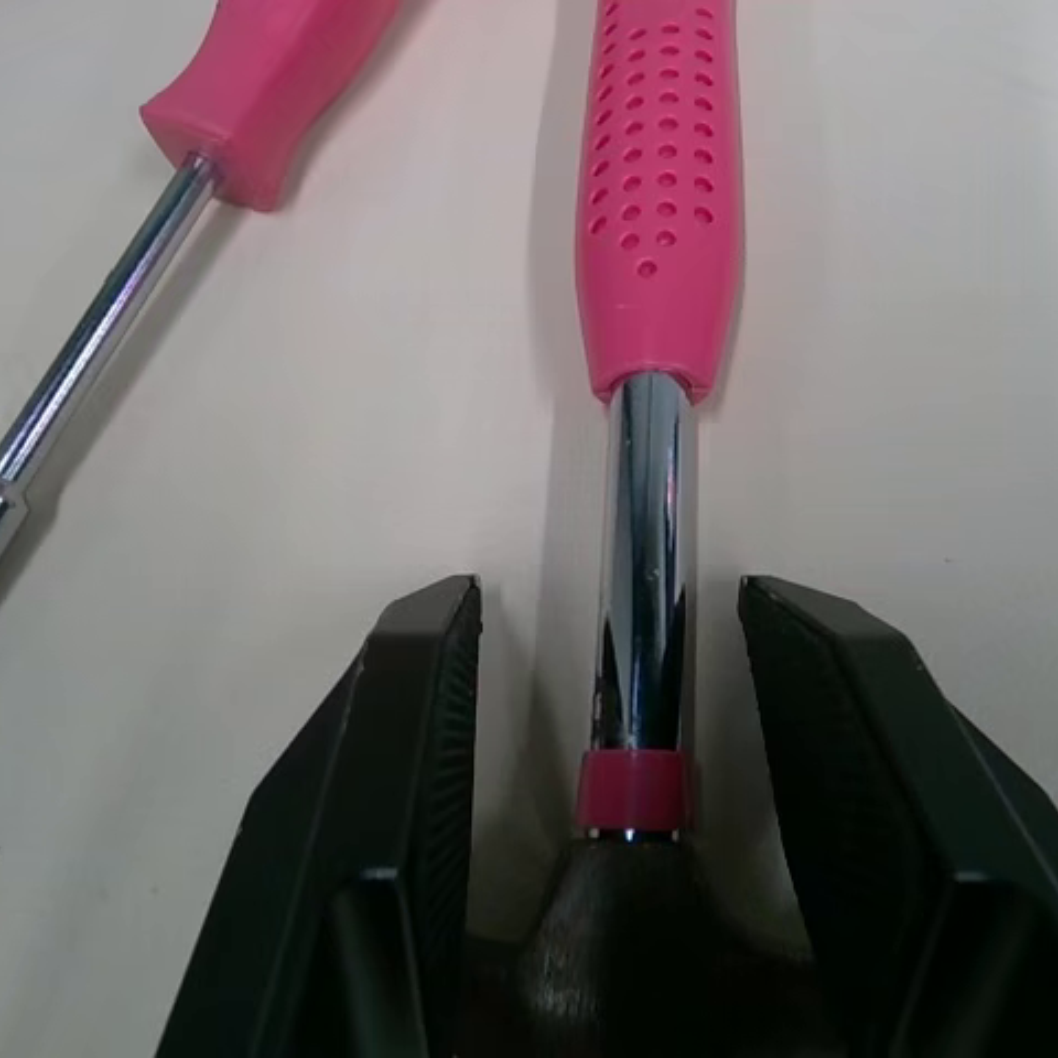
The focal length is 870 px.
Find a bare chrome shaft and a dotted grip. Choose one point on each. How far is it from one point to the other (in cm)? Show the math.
Bare chrome shaft: at (646, 622), depth ≈ 8.8 cm
Dotted grip: at (660, 170), depth ≈ 10.4 cm
Offset across the image ≈ 5.3 cm
Depth offset = 10.4 − 8.8 = 1.6 cm
Distance = √(offset across the image² + depth offset²) = √(5.3² + 1.6²) = 5.5 cm
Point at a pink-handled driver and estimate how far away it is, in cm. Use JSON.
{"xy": [230, 122], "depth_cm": 11.6}
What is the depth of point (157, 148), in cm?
13.5
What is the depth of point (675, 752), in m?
0.08
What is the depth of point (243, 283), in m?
0.12
